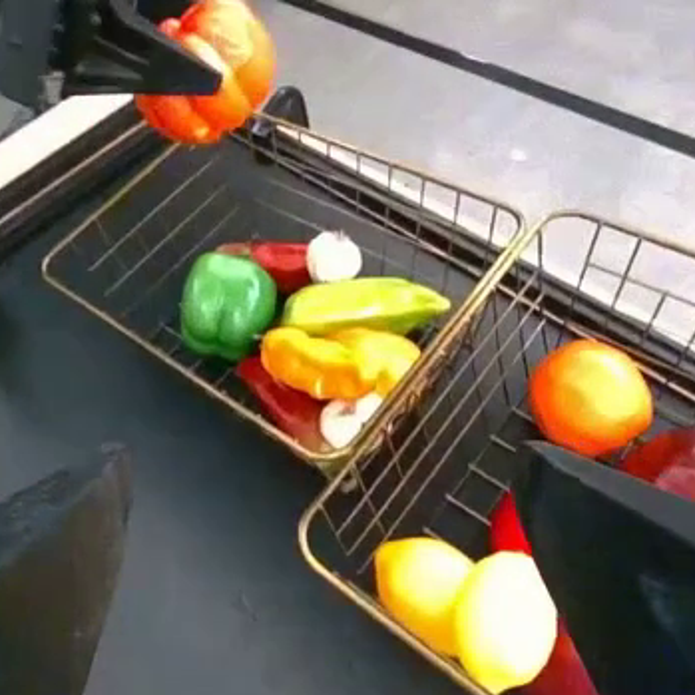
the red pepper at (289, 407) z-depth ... 47.4 centimetres
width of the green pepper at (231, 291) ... 7.4 centimetres
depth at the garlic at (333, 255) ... 52.4 centimetres
